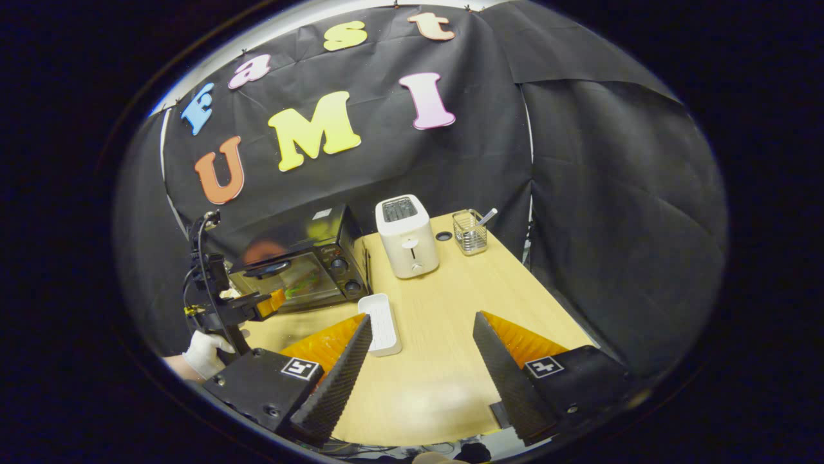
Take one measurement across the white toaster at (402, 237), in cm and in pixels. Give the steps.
Actual size ≈ 11.7 cm
Opposite edges: (383, 243), (431, 229)
Size in pixels = √((431 − 383)² + (243 − 229)²) = 50 px
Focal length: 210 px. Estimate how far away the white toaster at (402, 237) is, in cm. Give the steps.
Depth = focal length × actual size / size in pixels = 210 × 11.7 / 50 = 49.1 cm
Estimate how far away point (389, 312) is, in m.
0.391
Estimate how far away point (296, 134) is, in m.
0.624
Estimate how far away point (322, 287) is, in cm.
43.8
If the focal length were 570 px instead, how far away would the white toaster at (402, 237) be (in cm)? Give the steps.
Depth = focal length × actual size / size in pixels = 570 × 11.7 / 50 = 133.4 cm
